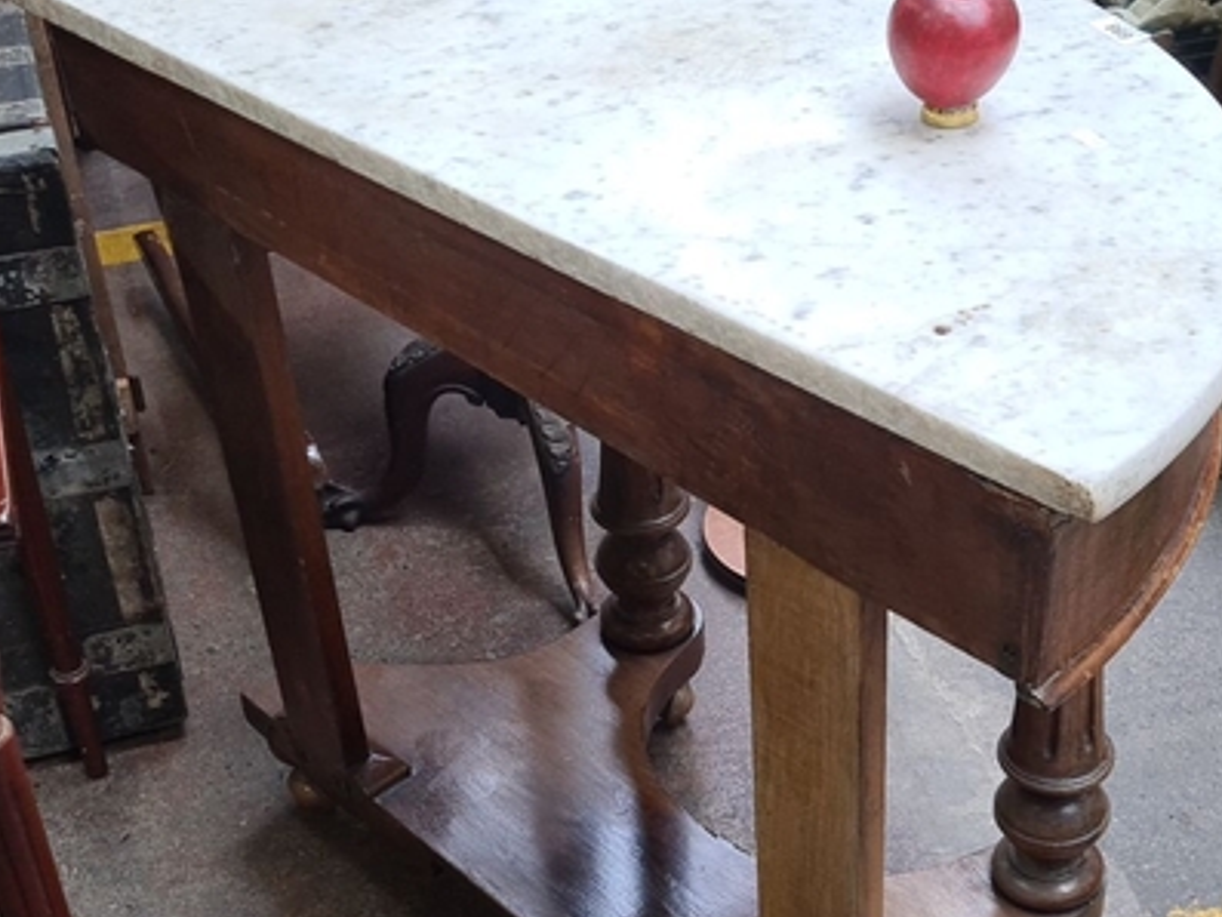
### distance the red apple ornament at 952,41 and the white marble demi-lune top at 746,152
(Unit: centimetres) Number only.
14.4

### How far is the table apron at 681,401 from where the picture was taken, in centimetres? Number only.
165.7

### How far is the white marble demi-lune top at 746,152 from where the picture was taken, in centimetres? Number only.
172.8

